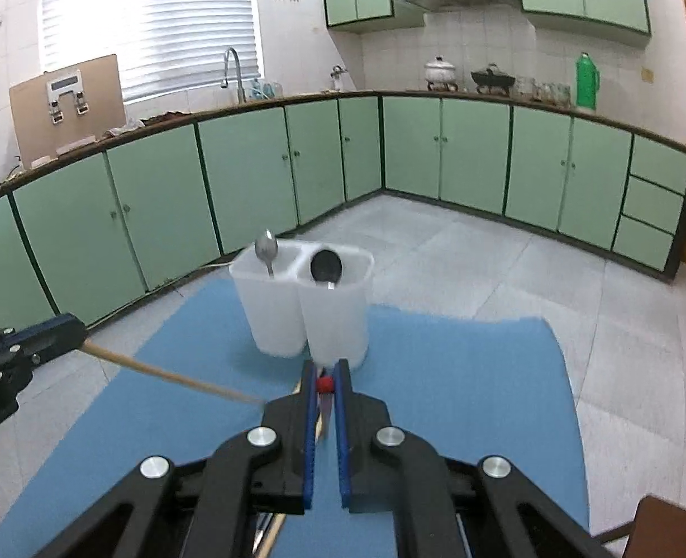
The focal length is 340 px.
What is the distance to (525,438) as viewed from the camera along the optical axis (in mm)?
284

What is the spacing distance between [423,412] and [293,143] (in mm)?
1666

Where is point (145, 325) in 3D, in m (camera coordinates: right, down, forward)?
(-0.836, 0.195, 1.274)

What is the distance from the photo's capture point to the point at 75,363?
106.5 cm

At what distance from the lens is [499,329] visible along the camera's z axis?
428mm

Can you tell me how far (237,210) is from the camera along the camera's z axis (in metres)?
1.619

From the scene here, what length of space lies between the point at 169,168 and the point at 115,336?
2.501 feet

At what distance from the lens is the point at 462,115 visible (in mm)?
1810

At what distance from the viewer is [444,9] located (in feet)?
6.145

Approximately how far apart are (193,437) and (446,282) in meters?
1.299

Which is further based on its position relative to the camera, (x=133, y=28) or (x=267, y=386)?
(x=133, y=28)

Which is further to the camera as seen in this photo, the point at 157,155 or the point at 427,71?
the point at 427,71

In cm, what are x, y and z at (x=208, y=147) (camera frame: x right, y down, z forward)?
(-60.5, -60.0, 139.2)

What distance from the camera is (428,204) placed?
2.278 m

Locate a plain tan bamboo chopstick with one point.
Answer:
[167, 376]

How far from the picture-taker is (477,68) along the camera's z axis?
1.997 meters

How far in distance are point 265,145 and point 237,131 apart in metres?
0.174

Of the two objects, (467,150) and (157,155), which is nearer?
(157,155)
